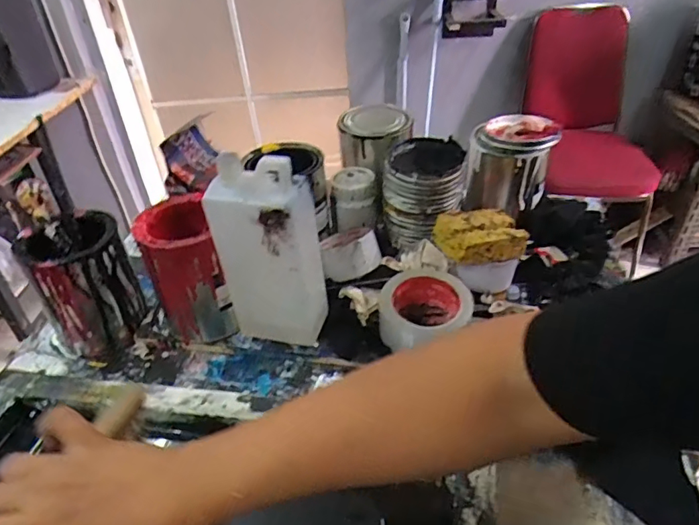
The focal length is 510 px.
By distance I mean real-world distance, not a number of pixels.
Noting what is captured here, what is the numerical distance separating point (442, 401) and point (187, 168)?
47.5 centimetres

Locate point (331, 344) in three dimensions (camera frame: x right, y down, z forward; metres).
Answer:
(-0.022, 0.099, 0.614)

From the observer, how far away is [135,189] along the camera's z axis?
229.3cm

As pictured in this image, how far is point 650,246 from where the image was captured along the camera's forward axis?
2.000 m

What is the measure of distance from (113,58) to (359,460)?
7.074ft

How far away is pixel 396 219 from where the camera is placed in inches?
27.47

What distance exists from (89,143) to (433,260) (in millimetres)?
1938

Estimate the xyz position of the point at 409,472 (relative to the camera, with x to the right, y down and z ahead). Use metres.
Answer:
(0.038, 0.135, 0.327)

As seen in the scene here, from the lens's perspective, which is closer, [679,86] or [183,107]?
[679,86]

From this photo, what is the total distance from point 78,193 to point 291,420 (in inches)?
84.93

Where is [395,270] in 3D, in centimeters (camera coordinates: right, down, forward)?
(5.7, 1.0, 63.5)

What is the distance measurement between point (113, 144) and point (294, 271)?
1.934 meters

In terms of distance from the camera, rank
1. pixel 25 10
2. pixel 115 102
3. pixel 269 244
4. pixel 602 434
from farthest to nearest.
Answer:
pixel 115 102, pixel 25 10, pixel 269 244, pixel 602 434

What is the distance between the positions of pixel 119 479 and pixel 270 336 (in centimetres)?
29.1

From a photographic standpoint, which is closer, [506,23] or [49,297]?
[49,297]

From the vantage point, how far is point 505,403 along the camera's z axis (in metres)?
0.312

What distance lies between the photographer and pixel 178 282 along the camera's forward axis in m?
0.561

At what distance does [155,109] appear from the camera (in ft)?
7.401

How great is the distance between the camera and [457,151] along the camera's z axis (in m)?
0.648

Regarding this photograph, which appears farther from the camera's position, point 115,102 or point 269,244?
point 115,102

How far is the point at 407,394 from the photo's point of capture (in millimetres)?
322

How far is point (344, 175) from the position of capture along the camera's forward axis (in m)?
0.720

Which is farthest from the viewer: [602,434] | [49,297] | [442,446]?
[49,297]
